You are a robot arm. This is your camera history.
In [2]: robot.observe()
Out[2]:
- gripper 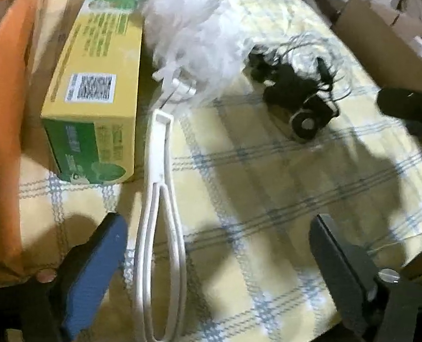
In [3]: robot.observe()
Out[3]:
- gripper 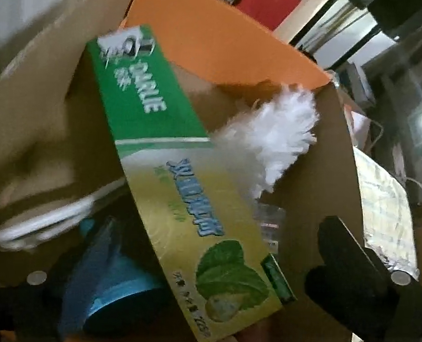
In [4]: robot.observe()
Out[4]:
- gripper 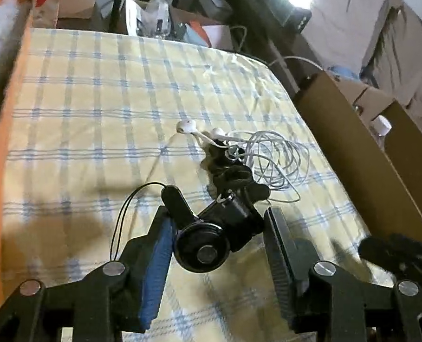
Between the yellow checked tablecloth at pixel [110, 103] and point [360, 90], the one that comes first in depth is the yellow checked tablecloth at pixel [110, 103].
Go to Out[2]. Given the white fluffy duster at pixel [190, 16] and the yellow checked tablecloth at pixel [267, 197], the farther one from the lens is the yellow checked tablecloth.
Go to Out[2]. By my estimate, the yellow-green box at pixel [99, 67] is 5 inches from the camera.
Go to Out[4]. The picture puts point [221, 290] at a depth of 8 inches.
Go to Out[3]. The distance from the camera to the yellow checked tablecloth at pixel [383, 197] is 17 inches.
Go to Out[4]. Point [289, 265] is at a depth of 3 inches.
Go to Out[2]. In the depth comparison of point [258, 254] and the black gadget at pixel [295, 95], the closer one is point [258, 254].
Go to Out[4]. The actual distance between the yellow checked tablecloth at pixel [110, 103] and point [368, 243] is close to 10 inches.
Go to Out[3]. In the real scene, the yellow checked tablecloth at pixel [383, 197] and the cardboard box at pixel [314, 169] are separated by 10 inches, point to point.
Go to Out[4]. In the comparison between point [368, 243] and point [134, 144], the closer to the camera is point [368, 243].
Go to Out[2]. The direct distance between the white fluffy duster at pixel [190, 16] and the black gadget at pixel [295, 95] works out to 4 inches.
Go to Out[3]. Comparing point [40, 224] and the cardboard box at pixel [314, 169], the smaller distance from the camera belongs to point [40, 224].
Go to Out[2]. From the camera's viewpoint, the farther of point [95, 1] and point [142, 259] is point [95, 1].
